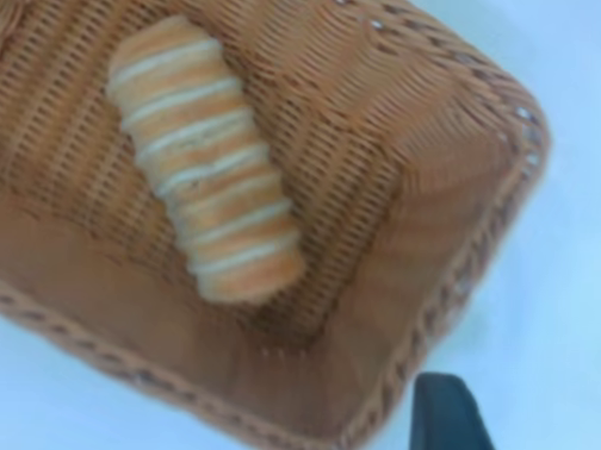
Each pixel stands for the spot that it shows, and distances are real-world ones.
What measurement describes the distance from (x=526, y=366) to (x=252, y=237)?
0.603 ft

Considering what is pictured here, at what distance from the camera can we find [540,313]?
1.379 feet

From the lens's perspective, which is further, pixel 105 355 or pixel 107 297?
pixel 107 297

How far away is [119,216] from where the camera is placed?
385mm

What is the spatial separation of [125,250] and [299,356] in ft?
0.364

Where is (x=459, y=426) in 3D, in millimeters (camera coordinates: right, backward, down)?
(23, -104, 29)

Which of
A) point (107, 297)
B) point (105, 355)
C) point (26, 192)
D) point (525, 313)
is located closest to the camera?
point (105, 355)

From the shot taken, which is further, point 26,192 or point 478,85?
point 26,192

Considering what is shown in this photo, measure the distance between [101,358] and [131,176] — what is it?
4.39 inches

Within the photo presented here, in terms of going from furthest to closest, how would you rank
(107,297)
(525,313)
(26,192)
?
1. (525,313)
2. (26,192)
3. (107,297)

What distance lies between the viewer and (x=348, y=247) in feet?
1.314

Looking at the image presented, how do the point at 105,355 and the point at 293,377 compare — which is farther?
the point at 293,377

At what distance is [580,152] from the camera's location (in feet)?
1.383

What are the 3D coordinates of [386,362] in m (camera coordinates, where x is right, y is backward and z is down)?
(0.038, -0.317, 0.060)

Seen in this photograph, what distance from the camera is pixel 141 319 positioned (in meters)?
0.342

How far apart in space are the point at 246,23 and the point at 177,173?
0.282 feet

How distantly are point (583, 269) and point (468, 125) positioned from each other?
0.132 metres

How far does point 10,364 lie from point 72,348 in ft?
0.332

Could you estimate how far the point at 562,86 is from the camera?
16.53 inches

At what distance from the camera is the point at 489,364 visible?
41.7 cm

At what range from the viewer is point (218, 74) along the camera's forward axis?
0.354 metres

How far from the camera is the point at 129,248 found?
0.387 m

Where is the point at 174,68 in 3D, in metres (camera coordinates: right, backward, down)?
(-0.060, -0.347, -0.075)
